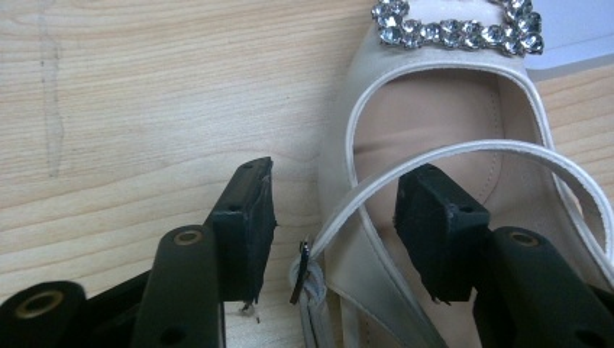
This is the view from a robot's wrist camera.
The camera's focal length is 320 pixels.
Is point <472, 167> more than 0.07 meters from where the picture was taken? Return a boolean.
true
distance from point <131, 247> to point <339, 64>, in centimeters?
~13.2 centimeters
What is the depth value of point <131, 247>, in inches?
~5.6 inches
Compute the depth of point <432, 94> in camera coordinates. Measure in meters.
~0.146 meters
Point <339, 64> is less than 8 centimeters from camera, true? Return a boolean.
false
